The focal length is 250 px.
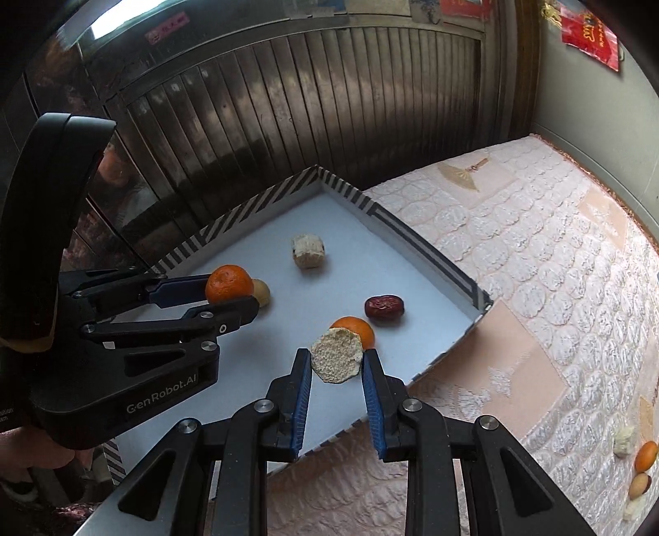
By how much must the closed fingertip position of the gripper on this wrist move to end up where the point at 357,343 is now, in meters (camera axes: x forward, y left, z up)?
(-0.012, -0.011, 0.013)

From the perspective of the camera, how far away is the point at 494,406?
13.7 centimetres

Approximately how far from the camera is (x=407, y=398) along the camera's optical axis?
83 mm

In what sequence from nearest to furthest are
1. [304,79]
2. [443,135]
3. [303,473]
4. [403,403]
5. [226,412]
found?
[403,403] → [303,473] → [226,412] → [304,79] → [443,135]

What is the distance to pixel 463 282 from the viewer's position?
16.1 cm

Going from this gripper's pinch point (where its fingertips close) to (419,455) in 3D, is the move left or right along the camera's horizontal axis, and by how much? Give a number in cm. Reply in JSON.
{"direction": "right", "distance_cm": 2.3}

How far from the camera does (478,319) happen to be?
13.7cm

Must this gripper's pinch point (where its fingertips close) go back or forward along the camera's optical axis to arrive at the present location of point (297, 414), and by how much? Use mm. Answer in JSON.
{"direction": "back", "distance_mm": 49}

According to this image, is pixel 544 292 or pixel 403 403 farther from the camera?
pixel 544 292

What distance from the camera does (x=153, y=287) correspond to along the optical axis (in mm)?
136

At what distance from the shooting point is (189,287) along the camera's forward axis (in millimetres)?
152

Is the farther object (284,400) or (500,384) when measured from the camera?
(500,384)

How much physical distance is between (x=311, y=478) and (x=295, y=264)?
0.176 metres

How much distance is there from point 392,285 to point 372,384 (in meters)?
0.118

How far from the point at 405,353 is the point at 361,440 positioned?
0.067 meters

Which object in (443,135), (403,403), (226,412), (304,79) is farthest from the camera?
(443,135)

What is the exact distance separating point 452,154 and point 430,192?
32.8 cm

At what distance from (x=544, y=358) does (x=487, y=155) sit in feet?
1.007

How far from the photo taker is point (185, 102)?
0.609 ft

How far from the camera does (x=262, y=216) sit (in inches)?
10.30

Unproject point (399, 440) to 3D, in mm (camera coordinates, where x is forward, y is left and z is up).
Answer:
(66, -21, -45)

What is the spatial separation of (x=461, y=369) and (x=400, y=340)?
5.0cm

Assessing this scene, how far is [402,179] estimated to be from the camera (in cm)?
27.7

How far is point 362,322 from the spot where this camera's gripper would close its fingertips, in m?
0.044

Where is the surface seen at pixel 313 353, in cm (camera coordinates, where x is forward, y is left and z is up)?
(11.7, 0.8, -2.9)

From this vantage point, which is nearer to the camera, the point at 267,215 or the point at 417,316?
the point at 417,316

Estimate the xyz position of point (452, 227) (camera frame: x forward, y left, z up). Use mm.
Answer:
(225, -120, 64)
